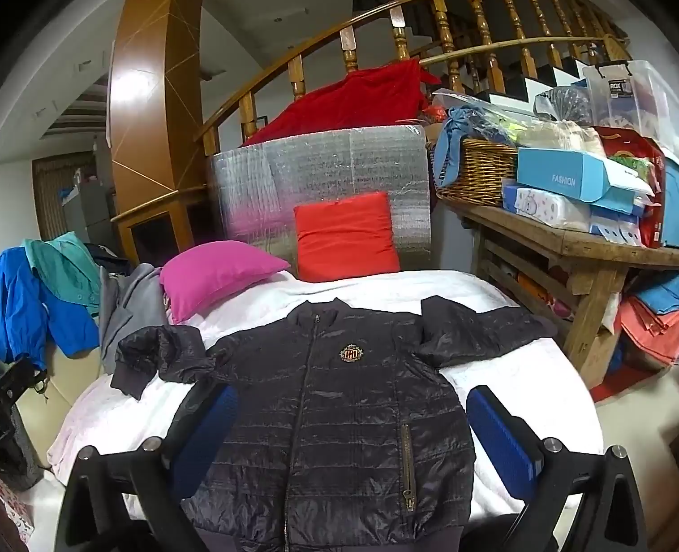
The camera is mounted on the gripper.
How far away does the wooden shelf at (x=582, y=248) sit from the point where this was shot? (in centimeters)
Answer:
41.0
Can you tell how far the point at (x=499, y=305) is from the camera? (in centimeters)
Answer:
68.9
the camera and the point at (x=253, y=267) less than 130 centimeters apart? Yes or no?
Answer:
Yes.
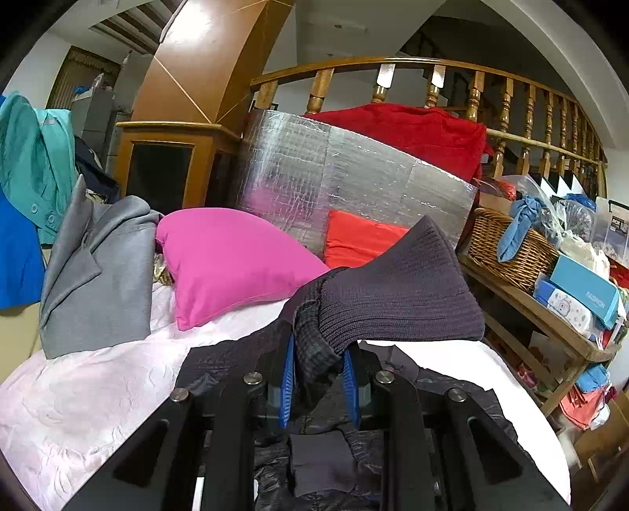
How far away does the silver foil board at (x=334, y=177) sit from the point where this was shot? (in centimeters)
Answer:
91.3
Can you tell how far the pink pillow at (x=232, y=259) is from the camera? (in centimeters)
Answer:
43.8
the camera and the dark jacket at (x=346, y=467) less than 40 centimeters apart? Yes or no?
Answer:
Yes.
